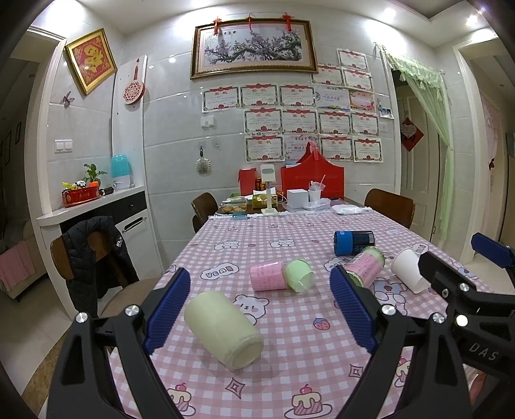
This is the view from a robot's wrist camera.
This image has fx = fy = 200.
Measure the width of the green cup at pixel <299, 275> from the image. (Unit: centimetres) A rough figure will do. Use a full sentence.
The estimated width of the green cup at pixel <299, 275> is 5cm.
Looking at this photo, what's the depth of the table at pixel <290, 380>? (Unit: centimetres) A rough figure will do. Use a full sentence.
The table lies at roughly 19cm from the camera.
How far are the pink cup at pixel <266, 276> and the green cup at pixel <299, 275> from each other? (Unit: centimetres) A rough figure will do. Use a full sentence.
The straight-line distance between the pink cup at pixel <266, 276> and the green cup at pixel <299, 275> is 6cm.
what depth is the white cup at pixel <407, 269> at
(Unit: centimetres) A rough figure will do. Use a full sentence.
The picture puts the white cup at pixel <407, 269> at a depth of 32cm.
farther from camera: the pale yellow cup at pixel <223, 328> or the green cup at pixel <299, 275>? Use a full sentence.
As for the pale yellow cup at pixel <223, 328> and the green cup at pixel <299, 275>, the farther away is the green cup.
